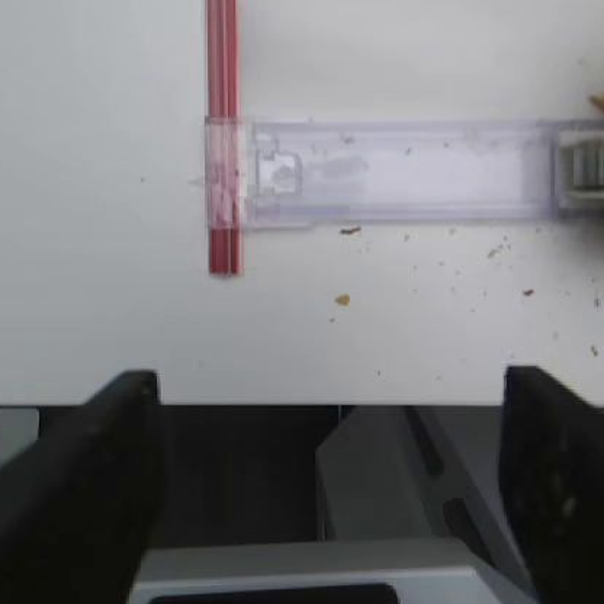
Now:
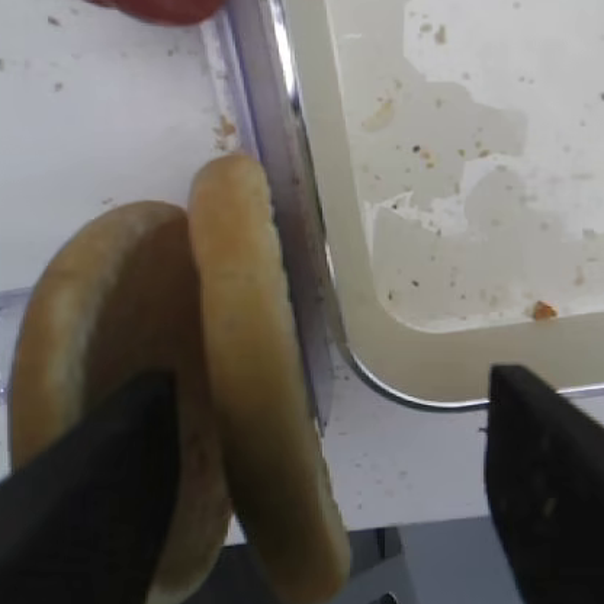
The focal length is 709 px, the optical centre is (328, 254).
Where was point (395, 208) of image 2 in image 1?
out of view
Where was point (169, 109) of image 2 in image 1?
out of view
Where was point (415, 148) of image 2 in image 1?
out of view
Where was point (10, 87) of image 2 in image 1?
out of view
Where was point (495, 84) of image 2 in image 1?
out of view
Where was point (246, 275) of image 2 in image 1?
out of view
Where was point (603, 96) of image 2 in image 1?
out of view
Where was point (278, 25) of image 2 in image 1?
out of view
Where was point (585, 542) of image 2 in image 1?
on the gripper
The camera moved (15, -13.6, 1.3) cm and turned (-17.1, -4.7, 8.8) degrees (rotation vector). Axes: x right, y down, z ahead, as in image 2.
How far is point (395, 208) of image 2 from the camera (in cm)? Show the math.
Same point in image 1: out of view, so can't triangulate
Depth by eye ≈ 19.3 cm
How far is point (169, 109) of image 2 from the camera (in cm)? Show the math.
Same point in image 1: out of view, so can't triangulate
Depth by eye ≈ 18.7 cm
